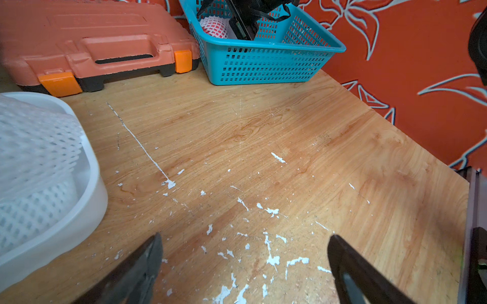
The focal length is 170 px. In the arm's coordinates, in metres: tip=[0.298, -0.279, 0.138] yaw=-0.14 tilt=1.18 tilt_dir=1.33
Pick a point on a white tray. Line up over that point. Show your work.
White tray: at (63, 236)
Where the gripper would land: (220, 270)
Error right in the image ~ -0.133 m
Error up in the image ~ 0.014 m
Image right, in the arm's axes = (cos(yaw), sin(yaw)) = (cos(-0.14), sin(-0.14)) = (0.990, -0.140)
Image up, in the arm's axes = (-sin(yaw), cos(yaw)) = (0.140, 0.990)
Move = error right * image right + error up * image up = -0.133 * (0.990, -0.140) + 0.014 * (0.140, 0.990) = (-0.130, 0.032) m
New position = tip + move = (0.298, -0.279) + (-0.130, 0.032) = (0.168, -0.247) m
Distance to move = sqrt((-0.130)**2 + 0.032**2) = 0.134 m
Lined up already (within 0.02 m)? 0.134 >= 0.02, so no
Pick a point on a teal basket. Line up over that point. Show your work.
Teal basket: at (251, 60)
Where the gripper would land: (220, 270)
Error right in the image ~ 0.020 m
Error up in the image ~ 0.309 m
Image right, in the arm's axes = (cos(yaw), sin(yaw)) = (cos(-0.14), sin(-0.14)) = (0.990, -0.140)
Image up, in the arm's axes = (-sin(yaw), cos(yaw)) = (0.140, 0.990)
Move = error right * image right + error up * image up = 0.020 * (0.990, -0.140) + 0.309 * (0.140, 0.990) = (0.063, 0.303) m
New position = tip + move = (0.298, -0.279) + (0.063, 0.303) = (0.361, 0.024) m
Distance to move = sqrt(0.063**2 + 0.303**2) = 0.309 m
Lined up already (within 0.02 m)? 0.309 >= 0.02, so no
